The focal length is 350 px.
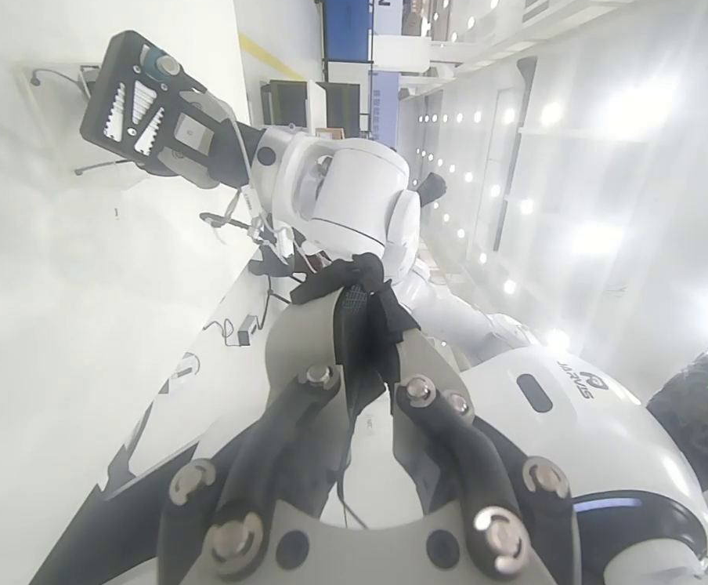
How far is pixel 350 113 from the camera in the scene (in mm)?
2896

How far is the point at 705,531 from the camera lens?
0.345 meters

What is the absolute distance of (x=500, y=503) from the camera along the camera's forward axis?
6.3 cm

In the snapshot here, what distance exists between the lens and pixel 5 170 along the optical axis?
0.859ft

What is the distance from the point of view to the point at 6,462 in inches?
10.10

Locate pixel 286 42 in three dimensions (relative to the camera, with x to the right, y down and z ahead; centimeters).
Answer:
(-66.5, -252.1, 366.1)

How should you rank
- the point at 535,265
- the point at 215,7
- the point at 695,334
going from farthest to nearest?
1. the point at 535,265
2. the point at 695,334
3. the point at 215,7

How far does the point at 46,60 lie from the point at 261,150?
17.5 cm

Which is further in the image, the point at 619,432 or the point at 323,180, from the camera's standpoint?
the point at 619,432

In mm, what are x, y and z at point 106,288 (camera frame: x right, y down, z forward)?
(-238, -3, 358)

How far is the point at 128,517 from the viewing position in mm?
568

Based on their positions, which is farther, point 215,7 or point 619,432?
point 215,7

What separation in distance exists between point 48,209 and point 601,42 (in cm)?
628.0

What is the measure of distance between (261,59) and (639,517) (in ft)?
11.620

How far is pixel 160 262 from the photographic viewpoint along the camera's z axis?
45.1cm

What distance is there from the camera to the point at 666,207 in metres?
3.860

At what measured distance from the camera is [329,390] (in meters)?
0.089

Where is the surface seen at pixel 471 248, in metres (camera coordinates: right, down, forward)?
(2.338, -0.858, 6.701)

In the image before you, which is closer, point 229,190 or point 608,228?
point 229,190

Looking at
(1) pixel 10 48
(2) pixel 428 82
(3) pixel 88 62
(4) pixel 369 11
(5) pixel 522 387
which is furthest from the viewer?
(2) pixel 428 82

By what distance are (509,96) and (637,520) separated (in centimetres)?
687.8

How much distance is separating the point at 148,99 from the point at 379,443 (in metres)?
0.414

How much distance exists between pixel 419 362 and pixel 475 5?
7.256m
